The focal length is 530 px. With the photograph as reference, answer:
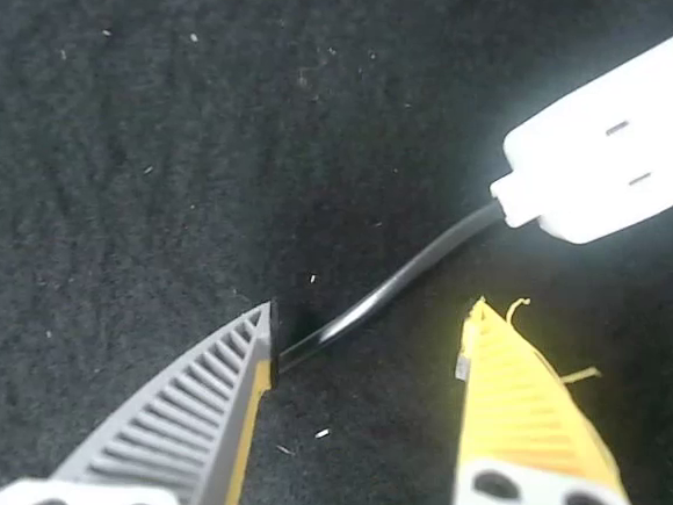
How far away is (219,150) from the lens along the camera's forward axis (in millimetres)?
129

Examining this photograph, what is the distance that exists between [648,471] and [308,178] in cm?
11.9

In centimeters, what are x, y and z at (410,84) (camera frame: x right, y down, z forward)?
(1.8, -4.1, 12.9)

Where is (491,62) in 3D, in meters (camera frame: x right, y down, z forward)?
(0.038, -0.047, 0.130)

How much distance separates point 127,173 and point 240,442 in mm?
72

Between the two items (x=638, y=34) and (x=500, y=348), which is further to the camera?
(x=638, y=34)

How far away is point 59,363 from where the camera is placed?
0.133 metres

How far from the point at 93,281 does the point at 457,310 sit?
0.092m

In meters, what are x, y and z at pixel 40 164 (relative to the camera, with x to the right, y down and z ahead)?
(-0.072, -0.021, 0.128)

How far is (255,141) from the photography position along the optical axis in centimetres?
12.9

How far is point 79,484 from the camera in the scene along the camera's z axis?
74 millimetres

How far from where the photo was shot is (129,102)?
5.00 inches

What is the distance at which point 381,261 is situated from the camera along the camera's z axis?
0.134 metres

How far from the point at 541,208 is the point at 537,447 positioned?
0.057 metres

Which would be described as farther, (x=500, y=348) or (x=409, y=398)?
(x=409, y=398)

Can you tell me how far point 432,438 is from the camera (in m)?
0.140

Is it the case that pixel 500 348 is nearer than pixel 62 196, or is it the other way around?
pixel 500 348

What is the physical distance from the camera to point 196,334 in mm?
134

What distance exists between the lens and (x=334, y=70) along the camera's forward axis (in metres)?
0.128

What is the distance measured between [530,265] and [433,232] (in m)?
0.026

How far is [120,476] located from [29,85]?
97 millimetres
